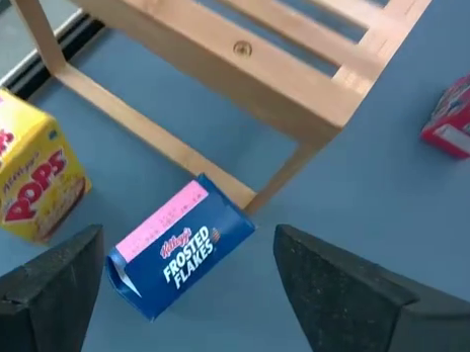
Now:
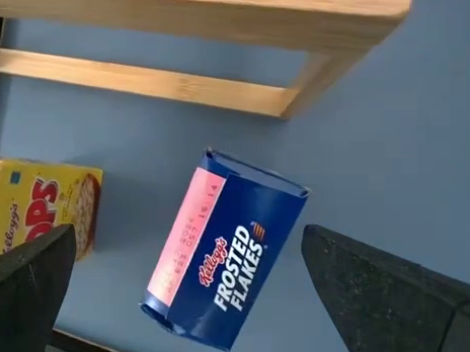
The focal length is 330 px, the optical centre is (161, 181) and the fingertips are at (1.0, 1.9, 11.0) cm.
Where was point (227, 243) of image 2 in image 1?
[191, 234]
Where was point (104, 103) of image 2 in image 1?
[123, 145]
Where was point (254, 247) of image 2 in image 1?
[208, 245]
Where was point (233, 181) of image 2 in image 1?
[213, 197]
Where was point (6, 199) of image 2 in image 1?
[37, 145]
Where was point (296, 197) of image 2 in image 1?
[248, 226]
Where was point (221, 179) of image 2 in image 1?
[205, 192]
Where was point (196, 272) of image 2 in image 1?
[160, 245]
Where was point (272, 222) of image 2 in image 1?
[227, 234]
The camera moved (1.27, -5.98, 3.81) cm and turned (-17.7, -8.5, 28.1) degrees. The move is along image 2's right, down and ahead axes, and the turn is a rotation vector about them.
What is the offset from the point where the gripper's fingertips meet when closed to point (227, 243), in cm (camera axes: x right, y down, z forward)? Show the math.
In image 1: (191, 234)
Lens distortion: small
Without the rotation = (191, 234) rotated by (17.7, 8.5, -28.1) degrees = (237, 102)
Shift in y = 102 - 243 = -141 px
Pixels from centre = 102 - 181 = -79 px
Depth = (focal length · move down - pixels from centre · move ahead) / shift = (330 · (-5.98) - (-79) · 3.81) / (-141) = (-1973.4 - (-300.99)) / (-141) = -1672.41 / (-141) = 11.9 cm
Right of the camera = (x - centre x) · depth / focal length = (227 - 161) · 11.9 / 330 = 2.4 cm
Down from the camera = (y - centre y) · depth / focal length = (243 - 181) · 11.9 / 330 = 2.2 cm
Offset = (right, down, depth) - fingertips = (2.4, 2.2, 11.9) - (1.0, 1.9, 11.0) = (1.4, 0.3, 0.9) cm
If I closed now, would that point be between the fingertips? maybe
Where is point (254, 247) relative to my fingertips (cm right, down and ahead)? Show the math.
In image 1: (208, 245)
Lens distortion: small
Without the rotation = (208, 245) rotated by (17.7, 8.5, -28.1) degrees = (258, 103)
Shift in y = 103 - 247 = -144 px
Pixels from centre = 103 - 181 = -78 px
Depth = (focal length · move down - pixels from centre · move ahead) / shift = (330 · (-5.98) - (-78) · 3.81) / (-144) = (-1973.4 - (-297.18)) / (-144) = -1676.22 / (-144) = 11.6 cm
Right of the camera = (x - centre x) · depth / focal length = (254 - 161) · 11.6 / 330 = 3.3 cm
Down from the camera = (y - centre y) · depth / focal length = (247 - 181) · 11.6 / 330 = 2.3 cm
Offset = (right, down, depth) - fingertips = (3.3, 2.3, 11.6) - (1.0, 1.9, 11.0) = (2.3, 0.4, 0.6) cm
If I closed now, would that point be between the fingertips? maybe
